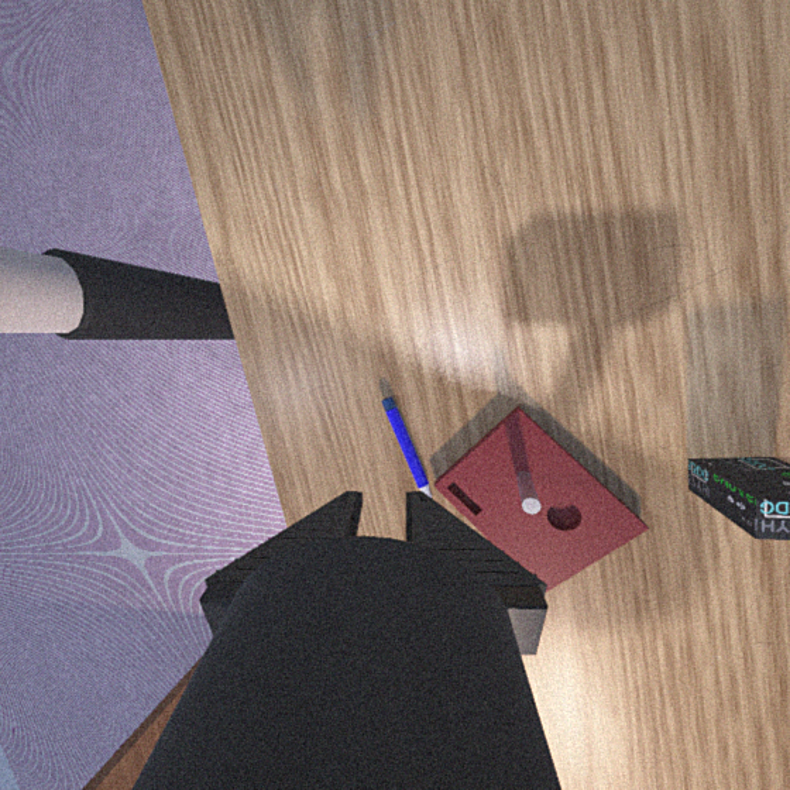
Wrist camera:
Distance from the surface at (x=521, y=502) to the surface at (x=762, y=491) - 11.6 cm
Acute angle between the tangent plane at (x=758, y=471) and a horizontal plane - 90°
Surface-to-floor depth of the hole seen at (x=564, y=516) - 0.8 cm
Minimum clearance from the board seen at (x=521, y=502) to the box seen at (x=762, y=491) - 3.4 cm
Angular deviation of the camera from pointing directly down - 20°
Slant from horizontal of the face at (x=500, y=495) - 0°
